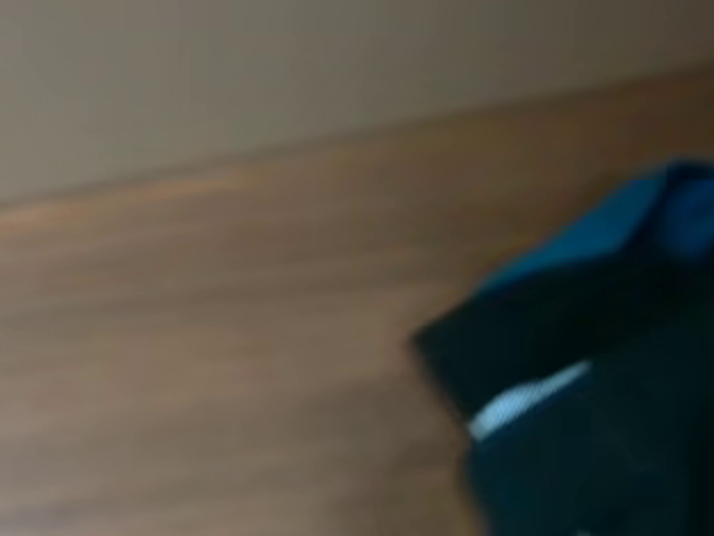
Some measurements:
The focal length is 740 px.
1. between the surface at (x=135, y=142) and the surface at (x=637, y=372) which is further from camera
The surface at (x=135, y=142).
2. Determine whether the surface at (x=156, y=293) or the surface at (x=699, y=23) is closer to the camera.
The surface at (x=156, y=293).
3. Let me know the depth of the surface at (x=605, y=340).
About 42.2 centimeters.
4. Depth comparison between the surface at (x=112, y=480) and the surface at (x=179, y=204): which is farther?
The surface at (x=179, y=204).
5. distance from the surface at (x=637, y=372) to the surface at (x=156, y=293)?
About 26.9 centimeters.
